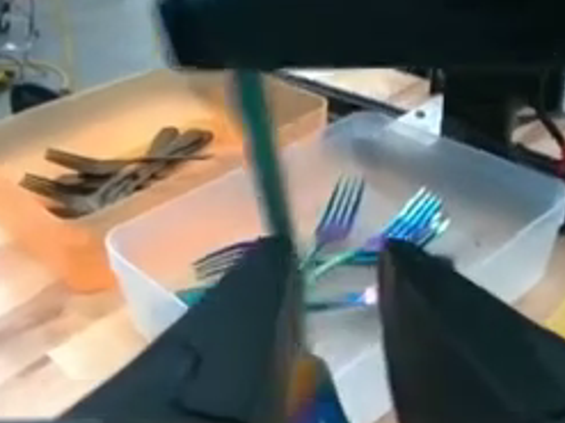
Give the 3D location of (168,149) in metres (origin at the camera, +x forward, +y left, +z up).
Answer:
(0.685, 0.106, 0.058)

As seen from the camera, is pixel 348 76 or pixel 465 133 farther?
pixel 348 76

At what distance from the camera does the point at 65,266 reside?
52.1 centimetres

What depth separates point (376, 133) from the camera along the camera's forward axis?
611 millimetres

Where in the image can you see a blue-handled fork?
(266, 168)

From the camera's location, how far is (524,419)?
61 millimetres

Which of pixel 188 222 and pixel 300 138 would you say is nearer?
pixel 188 222

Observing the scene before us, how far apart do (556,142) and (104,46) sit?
3.050 meters

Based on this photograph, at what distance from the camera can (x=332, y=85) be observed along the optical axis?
782mm

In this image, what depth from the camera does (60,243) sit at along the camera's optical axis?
0.507 meters

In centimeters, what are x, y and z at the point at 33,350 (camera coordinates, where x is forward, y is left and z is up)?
(47.7, 15.8, -8.8)

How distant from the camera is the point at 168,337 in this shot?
0.075m

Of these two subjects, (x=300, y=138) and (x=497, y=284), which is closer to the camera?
(x=497, y=284)

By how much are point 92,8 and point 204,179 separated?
360.8cm

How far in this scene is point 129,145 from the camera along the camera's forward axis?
701 mm

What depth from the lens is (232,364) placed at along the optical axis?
0.227 feet

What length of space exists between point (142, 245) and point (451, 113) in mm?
280

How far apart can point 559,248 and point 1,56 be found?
125.55 inches
